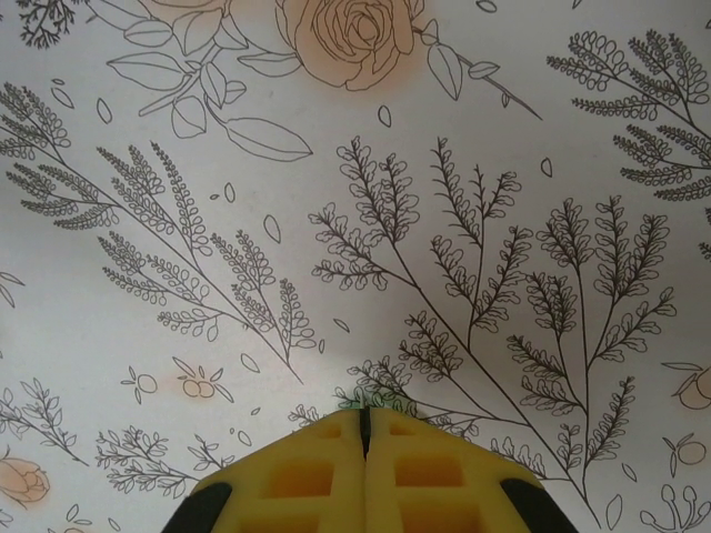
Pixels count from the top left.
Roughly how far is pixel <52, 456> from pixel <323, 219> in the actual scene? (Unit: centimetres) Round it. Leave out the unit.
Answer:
11
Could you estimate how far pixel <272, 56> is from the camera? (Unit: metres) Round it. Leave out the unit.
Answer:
0.09
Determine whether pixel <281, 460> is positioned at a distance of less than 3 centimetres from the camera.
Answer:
nope
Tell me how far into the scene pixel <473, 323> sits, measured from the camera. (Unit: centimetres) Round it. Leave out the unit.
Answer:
11
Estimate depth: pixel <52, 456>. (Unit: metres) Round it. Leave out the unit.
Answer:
0.13
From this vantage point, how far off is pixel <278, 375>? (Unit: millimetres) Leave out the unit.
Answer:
115
